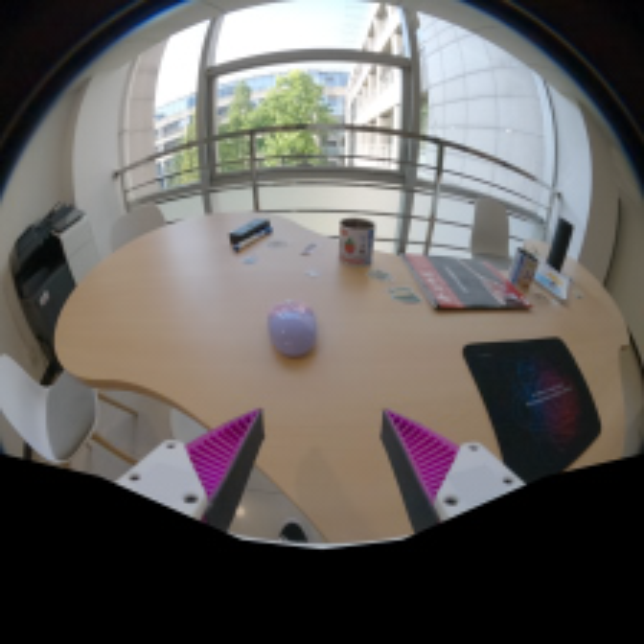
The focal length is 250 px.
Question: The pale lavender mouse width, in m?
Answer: around 0.063 m

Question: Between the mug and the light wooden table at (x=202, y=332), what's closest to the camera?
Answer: the light wooden table

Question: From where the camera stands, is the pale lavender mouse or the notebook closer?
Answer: the pale lavender mouse

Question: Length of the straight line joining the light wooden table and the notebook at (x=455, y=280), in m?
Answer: around 0.486 m

